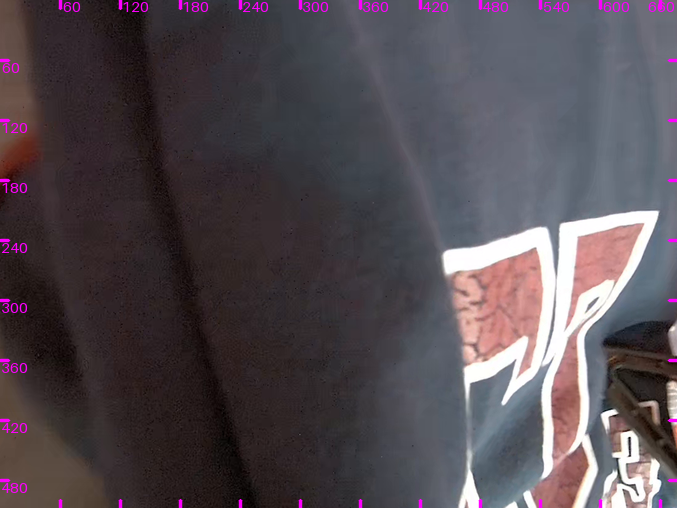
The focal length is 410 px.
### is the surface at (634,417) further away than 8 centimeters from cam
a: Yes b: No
a

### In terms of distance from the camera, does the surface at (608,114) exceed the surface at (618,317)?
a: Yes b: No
b

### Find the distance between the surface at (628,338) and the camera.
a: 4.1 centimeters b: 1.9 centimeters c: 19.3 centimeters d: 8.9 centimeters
c

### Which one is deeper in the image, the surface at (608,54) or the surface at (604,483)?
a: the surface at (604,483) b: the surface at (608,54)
a

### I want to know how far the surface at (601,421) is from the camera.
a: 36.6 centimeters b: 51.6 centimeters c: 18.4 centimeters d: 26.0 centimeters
c

